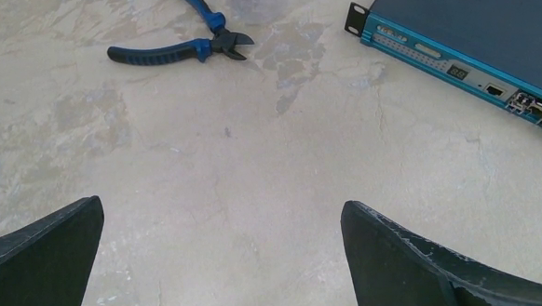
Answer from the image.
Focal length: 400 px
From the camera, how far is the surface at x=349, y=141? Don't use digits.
Three hundred eighty-six millimetres
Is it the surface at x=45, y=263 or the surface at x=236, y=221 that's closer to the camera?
The surface at x=45, y=263
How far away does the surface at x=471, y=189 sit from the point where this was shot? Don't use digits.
Three hundred sixty-nine millimetres
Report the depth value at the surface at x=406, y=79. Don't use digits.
Four hundred ten millimetres
